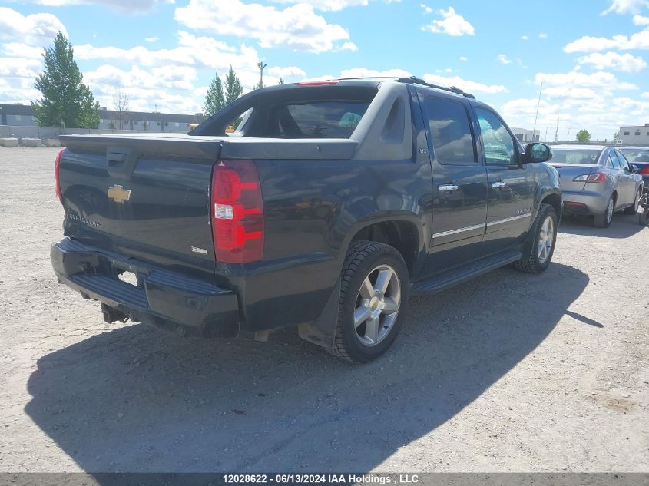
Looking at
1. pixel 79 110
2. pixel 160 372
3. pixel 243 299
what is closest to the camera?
pixel 243 299

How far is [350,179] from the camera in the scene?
3170 mm

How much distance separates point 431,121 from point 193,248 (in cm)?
227

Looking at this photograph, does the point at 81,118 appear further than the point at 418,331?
Yes

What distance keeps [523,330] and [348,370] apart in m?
1.83

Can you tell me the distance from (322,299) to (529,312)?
2.69 metres

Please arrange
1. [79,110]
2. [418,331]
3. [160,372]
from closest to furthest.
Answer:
[160,372], [418,331], [79,110]

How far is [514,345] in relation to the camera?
4.11m

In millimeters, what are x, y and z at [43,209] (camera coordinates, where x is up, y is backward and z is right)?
(612, -9078, -5091)

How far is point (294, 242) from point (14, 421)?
1.88 meters

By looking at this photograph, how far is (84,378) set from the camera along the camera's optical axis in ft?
10.9

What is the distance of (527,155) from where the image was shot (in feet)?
17.6

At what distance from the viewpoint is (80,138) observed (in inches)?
137

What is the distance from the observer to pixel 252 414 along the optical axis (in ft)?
9.81

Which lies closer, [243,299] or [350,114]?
[243,299]

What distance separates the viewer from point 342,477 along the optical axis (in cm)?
246

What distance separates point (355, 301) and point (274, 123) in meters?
2.03

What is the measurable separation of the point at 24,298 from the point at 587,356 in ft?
16.1

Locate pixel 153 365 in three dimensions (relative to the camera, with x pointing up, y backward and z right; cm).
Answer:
(-86, -355, -121)

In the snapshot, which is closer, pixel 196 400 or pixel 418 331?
pixel 196 400

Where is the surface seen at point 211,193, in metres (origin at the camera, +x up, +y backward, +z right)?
(0.26, -2.63, -0.59)

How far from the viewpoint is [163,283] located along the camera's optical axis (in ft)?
9.20

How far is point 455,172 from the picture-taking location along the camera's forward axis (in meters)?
4.16
